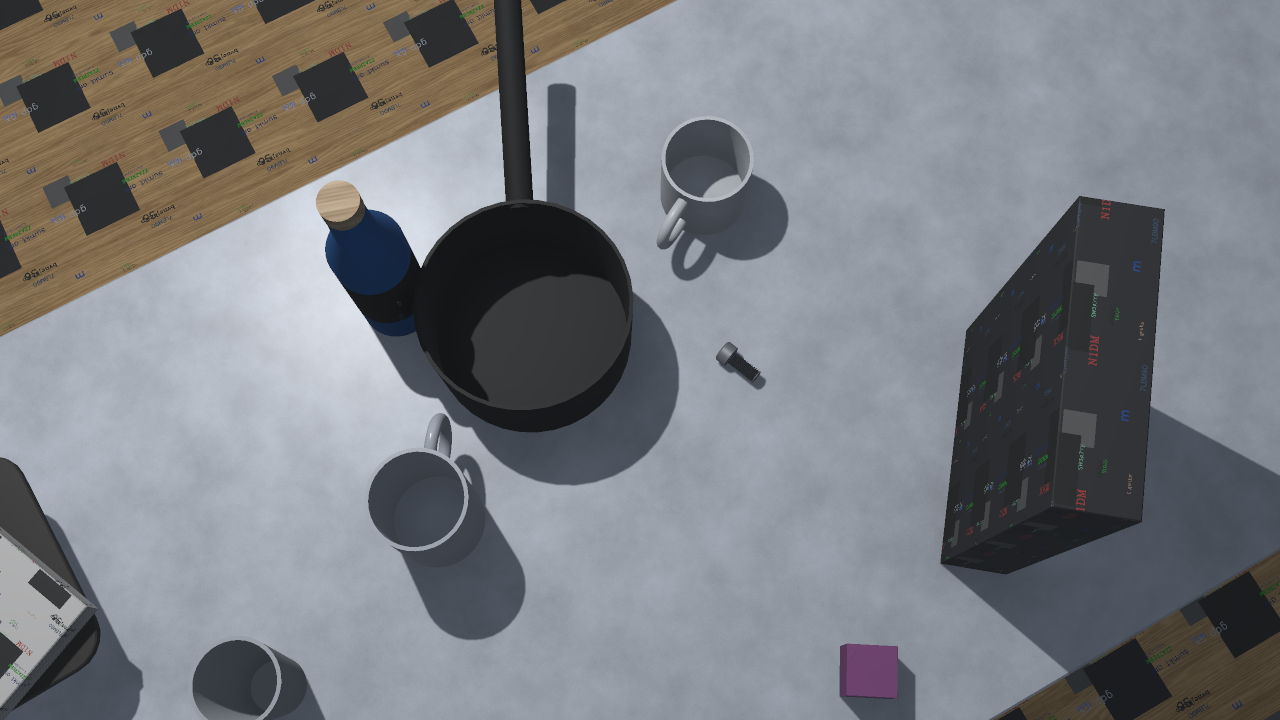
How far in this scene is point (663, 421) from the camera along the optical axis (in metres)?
1.104

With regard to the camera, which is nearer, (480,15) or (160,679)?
(160,679)

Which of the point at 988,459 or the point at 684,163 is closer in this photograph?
the point at 988,459

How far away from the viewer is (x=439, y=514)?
108.1 centimetres

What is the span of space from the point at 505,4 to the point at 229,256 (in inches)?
12.63

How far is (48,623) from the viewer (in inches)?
37.95

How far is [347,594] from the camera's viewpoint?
1.069 m

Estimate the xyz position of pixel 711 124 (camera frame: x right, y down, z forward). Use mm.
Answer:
(59, -193, 1099)

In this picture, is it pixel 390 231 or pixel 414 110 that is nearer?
pixel 390 231

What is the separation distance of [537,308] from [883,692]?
0.415 m

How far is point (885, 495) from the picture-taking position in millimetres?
1088

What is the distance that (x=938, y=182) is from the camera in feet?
3.799

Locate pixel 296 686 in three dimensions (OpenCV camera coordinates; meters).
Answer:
(-0.257, 0.245, 1.003)

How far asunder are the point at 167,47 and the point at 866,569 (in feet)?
4.295

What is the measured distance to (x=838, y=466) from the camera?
1094 millimetres

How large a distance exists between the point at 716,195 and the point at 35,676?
650mm

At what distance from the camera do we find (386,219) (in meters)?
0.985
